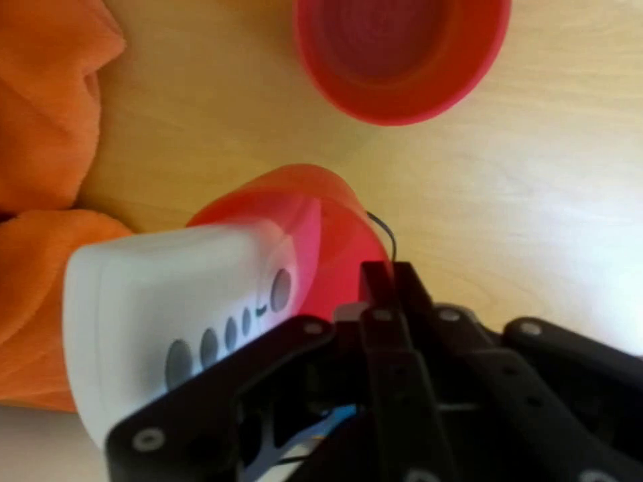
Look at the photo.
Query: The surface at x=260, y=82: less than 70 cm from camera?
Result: Yes.
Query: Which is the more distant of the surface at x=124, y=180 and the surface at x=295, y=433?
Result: The surface at x=124, y=180.
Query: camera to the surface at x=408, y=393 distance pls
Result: Approx. 9.1 cm.
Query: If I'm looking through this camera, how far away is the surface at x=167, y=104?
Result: Approx. 32.9 cm.
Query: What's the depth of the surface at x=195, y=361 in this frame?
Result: Approx. 13.0 cm.
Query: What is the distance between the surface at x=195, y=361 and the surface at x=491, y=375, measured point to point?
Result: Approx. 7.5 cm.
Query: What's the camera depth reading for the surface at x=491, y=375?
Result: Approx. 9.7 cm.
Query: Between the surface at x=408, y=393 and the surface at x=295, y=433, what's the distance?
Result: Approx. 3.8 cm.
